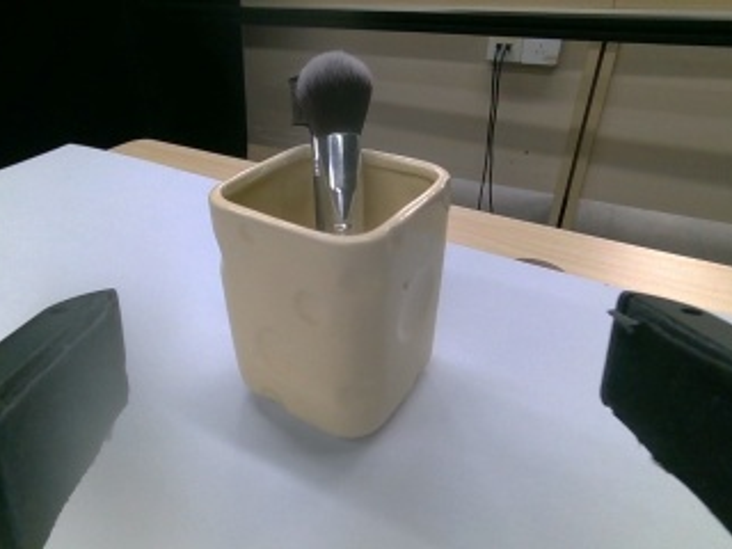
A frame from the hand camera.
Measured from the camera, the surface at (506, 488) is 0.21 meters away.
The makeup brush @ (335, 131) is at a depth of 0.22 meters.
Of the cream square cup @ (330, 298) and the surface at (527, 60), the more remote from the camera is the surface at (527, 60).
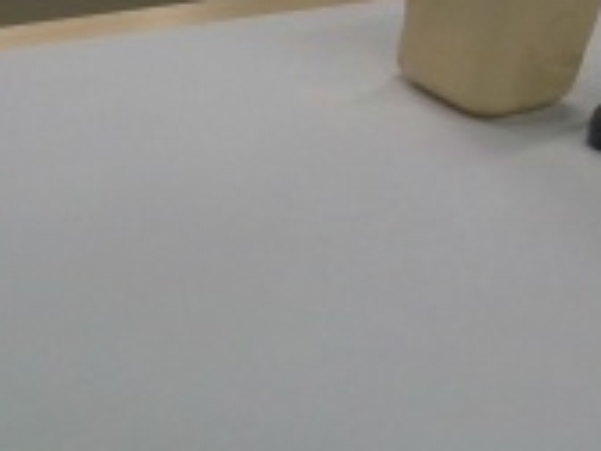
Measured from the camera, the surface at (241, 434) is 0.23 meters away.
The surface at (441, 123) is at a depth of 0.43 meters.
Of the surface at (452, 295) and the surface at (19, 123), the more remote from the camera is the surface at (19, 123).
